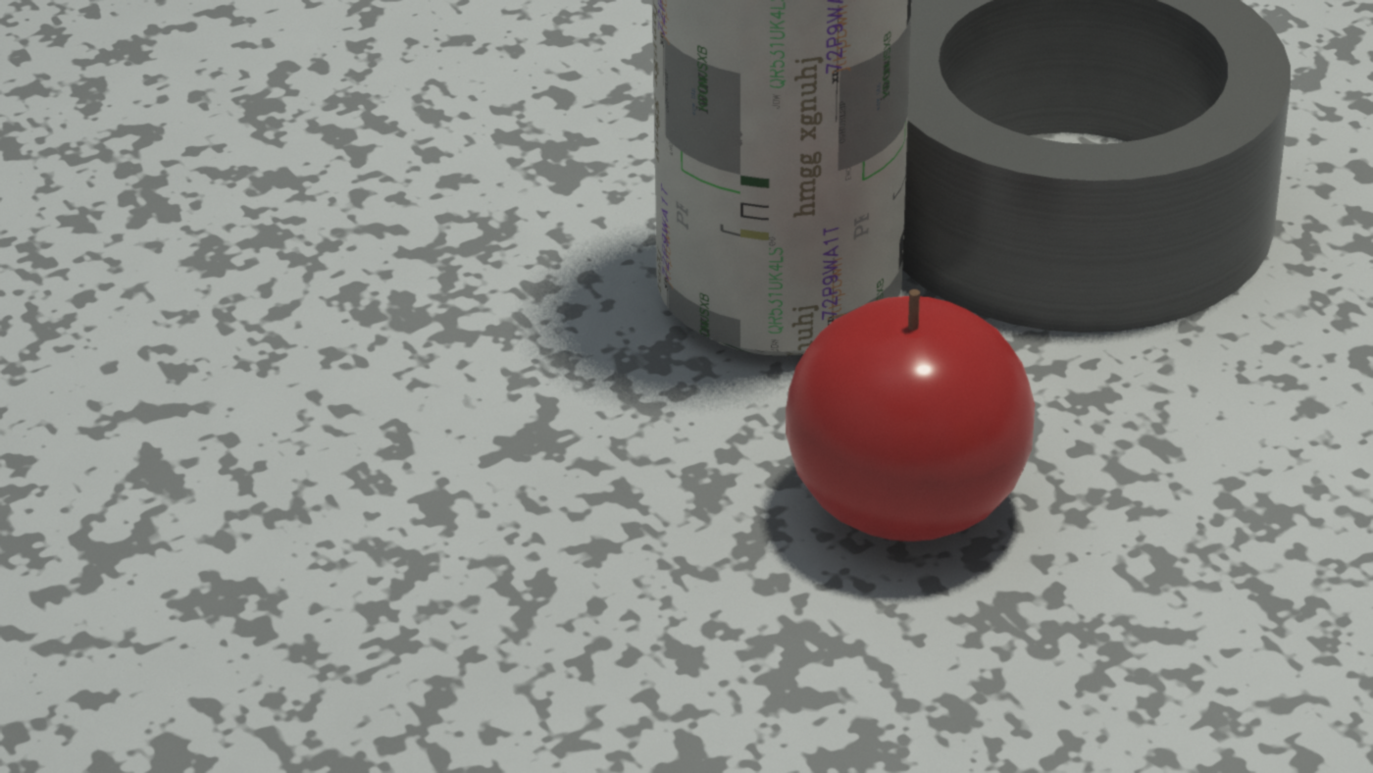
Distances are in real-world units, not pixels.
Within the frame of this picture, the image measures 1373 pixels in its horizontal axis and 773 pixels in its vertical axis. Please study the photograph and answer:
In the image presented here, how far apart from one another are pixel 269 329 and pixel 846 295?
0.499ft

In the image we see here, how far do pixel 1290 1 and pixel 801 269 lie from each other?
0.231 m

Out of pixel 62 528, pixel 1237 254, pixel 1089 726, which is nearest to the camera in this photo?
pixel 1089 726

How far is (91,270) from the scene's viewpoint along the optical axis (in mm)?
966

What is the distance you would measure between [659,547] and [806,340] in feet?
0.262

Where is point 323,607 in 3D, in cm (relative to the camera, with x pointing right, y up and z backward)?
(-8.6, -5.2, -85.8)

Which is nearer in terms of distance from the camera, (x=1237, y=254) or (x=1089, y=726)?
(x=1089, y=726)

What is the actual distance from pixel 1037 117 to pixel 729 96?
0.155 metres

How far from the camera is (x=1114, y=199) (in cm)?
91.4

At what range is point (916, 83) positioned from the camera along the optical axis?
94.6cm

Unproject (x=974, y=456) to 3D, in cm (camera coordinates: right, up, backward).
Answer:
(6.7, -1.6, -84.3)

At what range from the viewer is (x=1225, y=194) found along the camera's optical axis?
0.927m

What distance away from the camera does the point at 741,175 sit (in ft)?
2.930

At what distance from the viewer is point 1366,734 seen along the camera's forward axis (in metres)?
0.821

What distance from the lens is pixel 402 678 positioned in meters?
0.838

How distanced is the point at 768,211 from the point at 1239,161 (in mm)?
124

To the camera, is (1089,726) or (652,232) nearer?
(1089,726)

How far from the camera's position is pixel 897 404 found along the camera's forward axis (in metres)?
0.839

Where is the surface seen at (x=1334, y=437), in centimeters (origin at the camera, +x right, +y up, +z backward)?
(16.2, -1.3, -90.5)

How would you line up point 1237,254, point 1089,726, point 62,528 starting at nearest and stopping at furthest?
point 1089,726 → point 62,528 → point 1237,254

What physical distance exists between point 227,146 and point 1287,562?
32.7cm

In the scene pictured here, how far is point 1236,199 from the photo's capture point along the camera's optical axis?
0.932 meters

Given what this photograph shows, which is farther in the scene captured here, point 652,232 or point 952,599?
point 652,232
